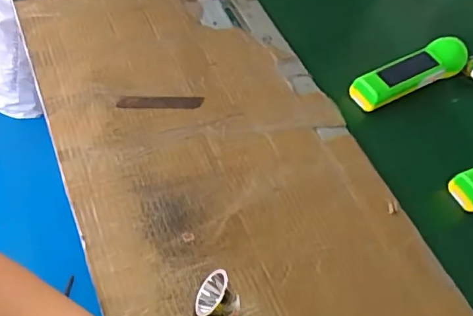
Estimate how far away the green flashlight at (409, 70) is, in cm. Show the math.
Edges: (351, 99), (467, 48)
Real span ≈ 16.3 cm
Span in pixels = √((467 - 351)² + (99 - 48)²) = 127 px
Focal length ≈ 470 px
Distance = focal length · real span / span in pixels = 470 · 16.3 / 127 = 60.3 cm
